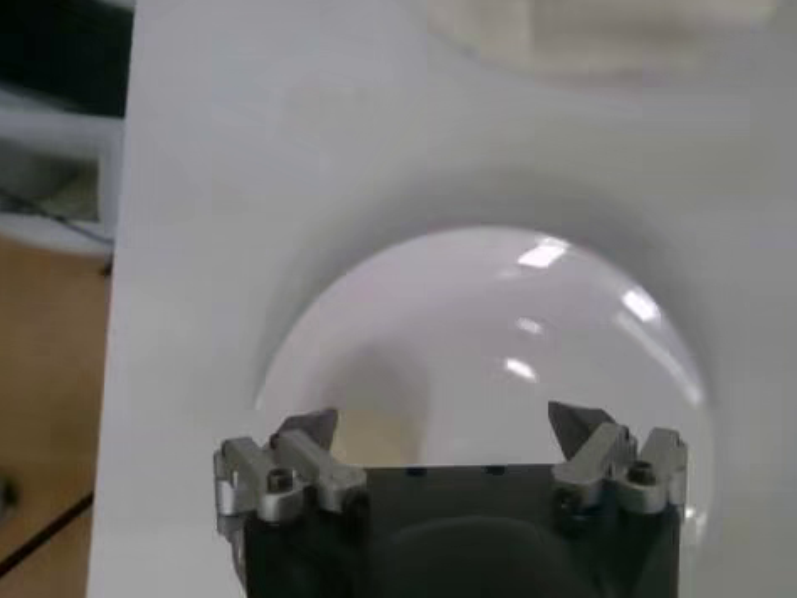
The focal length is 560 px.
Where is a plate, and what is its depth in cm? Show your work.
Pixel: (478, 350)
Endpoints: (295, 323), (704, 390)
Apparent size = sqrt((704 - 295)^2 + (390 - 323)^2) = 414 px
True size ≈ 28.4 cm
Distance from the camera = focal length * true size / apparent size = 560 * 28.4 / 414 = 38.4 cm
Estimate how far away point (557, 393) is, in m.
0.396
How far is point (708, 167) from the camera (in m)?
0.404
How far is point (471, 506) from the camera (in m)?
0.155
